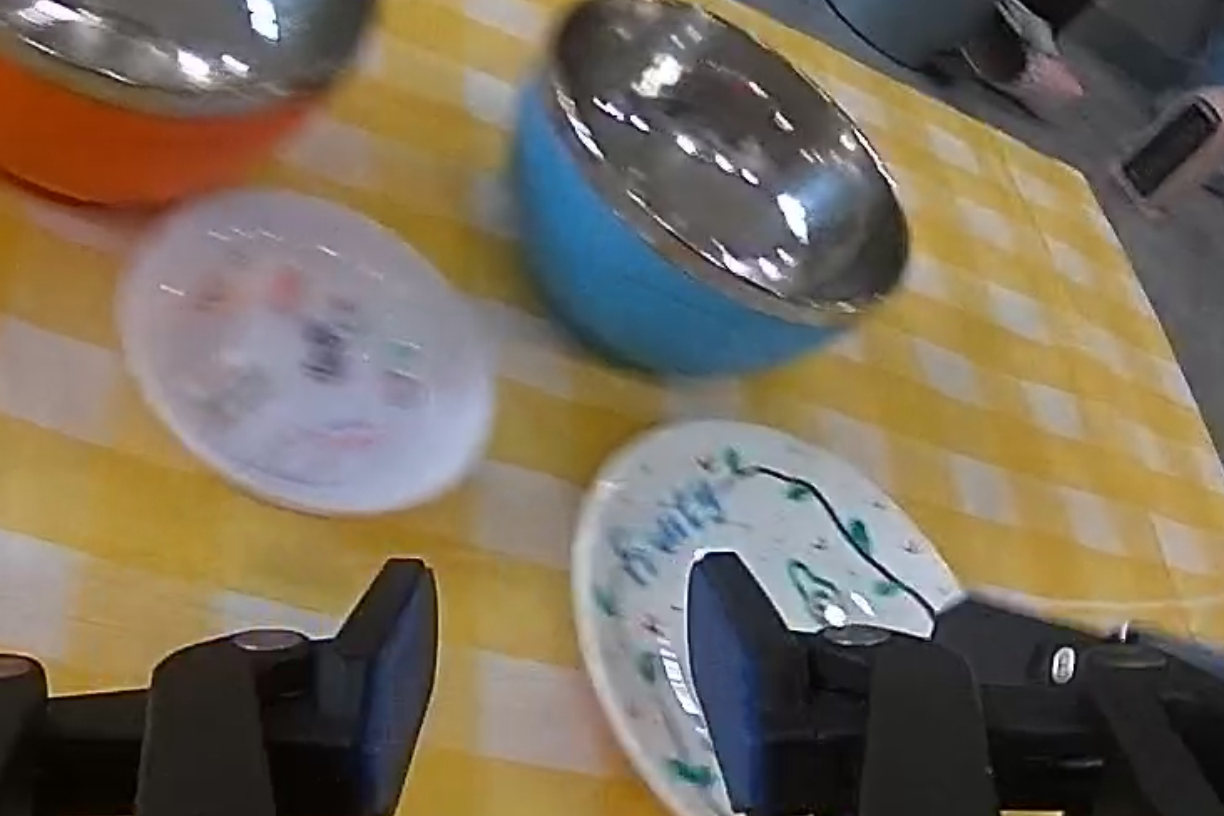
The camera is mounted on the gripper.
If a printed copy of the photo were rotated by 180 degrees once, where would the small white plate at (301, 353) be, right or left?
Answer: Right
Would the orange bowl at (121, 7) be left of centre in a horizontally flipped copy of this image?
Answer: No
